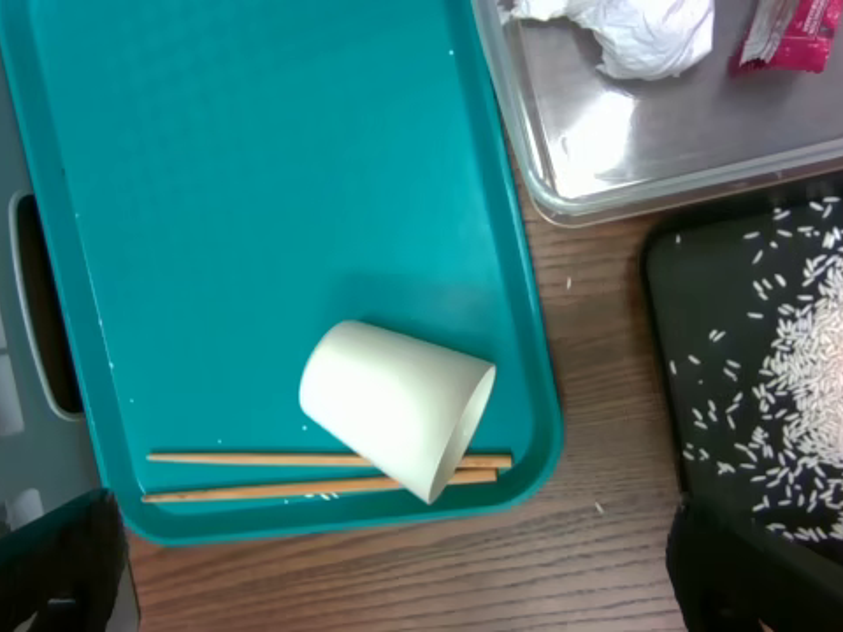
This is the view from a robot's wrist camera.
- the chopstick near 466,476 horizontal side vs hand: Right
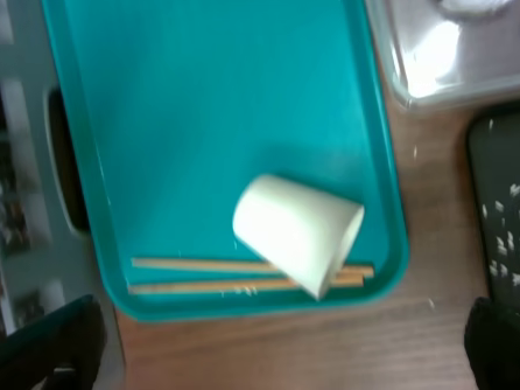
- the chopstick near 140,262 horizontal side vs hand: Left
